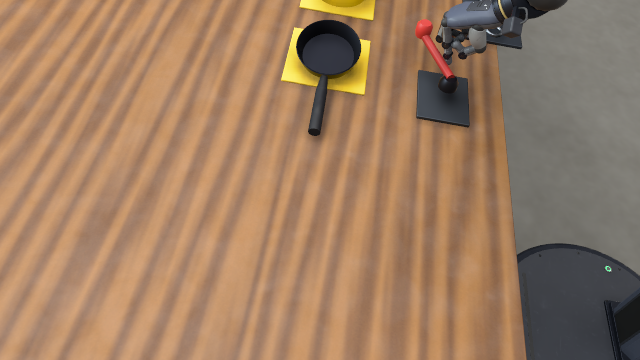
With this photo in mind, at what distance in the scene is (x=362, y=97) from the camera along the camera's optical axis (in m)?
1.084

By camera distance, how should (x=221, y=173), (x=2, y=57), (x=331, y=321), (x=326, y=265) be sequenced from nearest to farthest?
(x=331, y=321) → (x=326, y=265) → (x=221, y=173) → (x=2, y=57)

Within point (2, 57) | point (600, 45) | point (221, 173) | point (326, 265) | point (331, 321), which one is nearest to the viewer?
point (331, 321)

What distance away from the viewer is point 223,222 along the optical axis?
0.883 metres

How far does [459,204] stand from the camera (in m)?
0.958

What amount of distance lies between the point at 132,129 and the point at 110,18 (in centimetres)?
30.0

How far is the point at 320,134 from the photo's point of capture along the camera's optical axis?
101.6 cm

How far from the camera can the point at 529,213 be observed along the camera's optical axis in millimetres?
2050

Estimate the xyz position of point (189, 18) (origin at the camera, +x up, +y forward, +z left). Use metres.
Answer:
(0.327, 1.163, 0.264)

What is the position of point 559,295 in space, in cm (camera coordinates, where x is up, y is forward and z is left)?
(-31.3, 155.9, -64.9)

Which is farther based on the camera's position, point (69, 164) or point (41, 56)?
point (41, 56)

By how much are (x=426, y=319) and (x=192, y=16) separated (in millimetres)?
755

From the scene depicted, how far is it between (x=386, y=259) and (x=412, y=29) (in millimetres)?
573

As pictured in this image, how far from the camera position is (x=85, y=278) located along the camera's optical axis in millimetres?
801

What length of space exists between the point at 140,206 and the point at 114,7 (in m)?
0.494

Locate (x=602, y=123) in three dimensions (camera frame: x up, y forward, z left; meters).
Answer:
(0.234, 2.381, -1.170)

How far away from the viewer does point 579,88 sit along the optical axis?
2.499 m

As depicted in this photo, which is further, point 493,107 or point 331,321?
point 493,107

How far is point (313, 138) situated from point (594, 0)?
8.304 feet

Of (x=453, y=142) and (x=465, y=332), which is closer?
(x=465, y=332)

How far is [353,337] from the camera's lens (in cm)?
79.6

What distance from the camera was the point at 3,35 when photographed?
1071 mm

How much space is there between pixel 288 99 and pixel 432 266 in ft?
1.326
